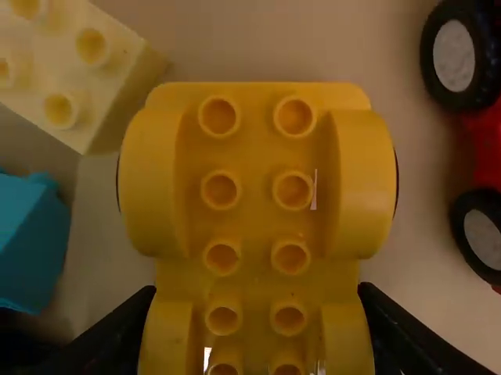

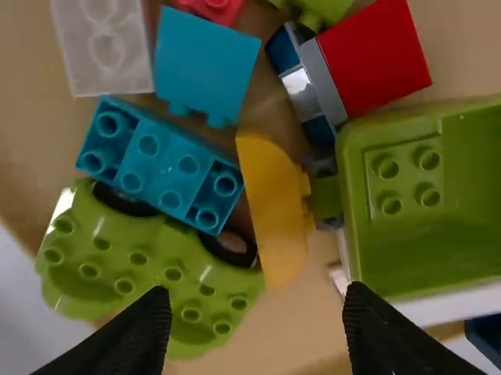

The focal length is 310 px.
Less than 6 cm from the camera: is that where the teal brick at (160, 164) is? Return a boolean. false
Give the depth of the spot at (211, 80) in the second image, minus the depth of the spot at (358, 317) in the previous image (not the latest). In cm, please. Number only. 3.3
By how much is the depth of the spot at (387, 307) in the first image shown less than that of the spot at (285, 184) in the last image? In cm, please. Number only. 3.9
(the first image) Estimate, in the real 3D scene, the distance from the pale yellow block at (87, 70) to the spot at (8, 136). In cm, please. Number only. 4.8
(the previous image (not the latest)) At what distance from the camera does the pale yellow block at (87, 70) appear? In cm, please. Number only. 7.4
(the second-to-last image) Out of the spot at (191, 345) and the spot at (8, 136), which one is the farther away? spot at (8, 136)
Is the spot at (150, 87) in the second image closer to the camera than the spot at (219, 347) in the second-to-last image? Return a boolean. false
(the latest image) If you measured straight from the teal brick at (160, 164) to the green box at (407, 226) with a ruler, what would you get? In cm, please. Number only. 10.1
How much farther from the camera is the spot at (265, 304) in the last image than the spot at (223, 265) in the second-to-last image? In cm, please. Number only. 9.6
